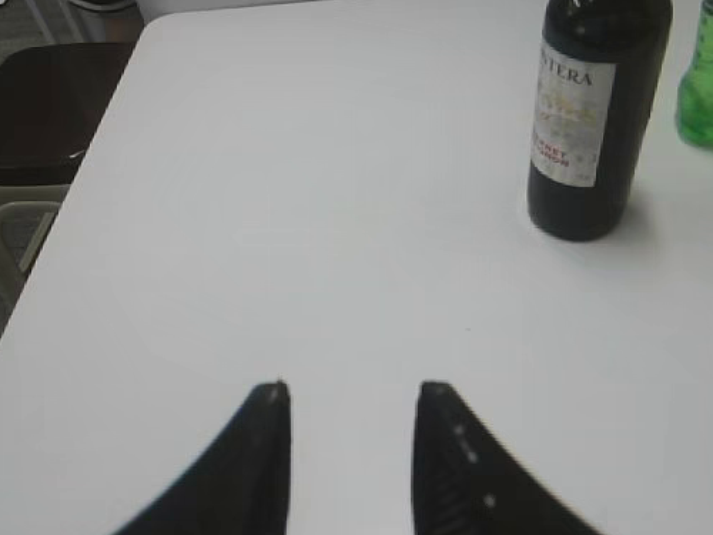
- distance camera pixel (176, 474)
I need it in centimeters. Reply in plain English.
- Looking through the camera, pixel (176, 474) is about 38.3 centimeters away.
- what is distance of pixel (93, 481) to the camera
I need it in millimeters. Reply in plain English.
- The z-distance from the camera to pixel (93, 481) is 384 millimeters.
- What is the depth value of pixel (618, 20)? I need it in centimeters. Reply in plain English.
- Pixel (618, 20) has a depth from the camera of 35.0 centimeters.
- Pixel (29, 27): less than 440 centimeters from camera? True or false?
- true
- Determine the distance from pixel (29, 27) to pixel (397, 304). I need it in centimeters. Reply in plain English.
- The estimated distance from pixel (397, 304) to pixel (29, 27) is 206.1 centimeters.
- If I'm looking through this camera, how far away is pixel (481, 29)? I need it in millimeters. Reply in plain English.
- The range from the camera to pixel (481, 29) is 634 millimeters.
